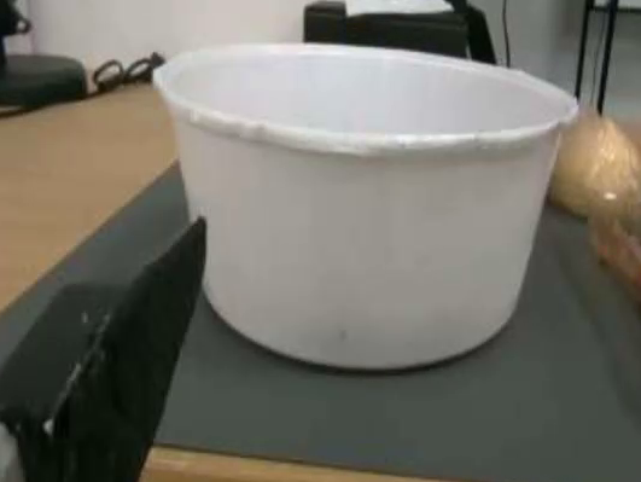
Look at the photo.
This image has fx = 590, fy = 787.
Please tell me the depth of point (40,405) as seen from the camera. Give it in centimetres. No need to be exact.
8 cm
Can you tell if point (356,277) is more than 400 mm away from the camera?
nope
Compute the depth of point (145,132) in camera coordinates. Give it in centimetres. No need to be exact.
64 cm
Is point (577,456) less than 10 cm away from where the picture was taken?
nope
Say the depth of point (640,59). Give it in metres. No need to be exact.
2.79 m
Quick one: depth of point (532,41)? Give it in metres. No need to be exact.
2.88 m
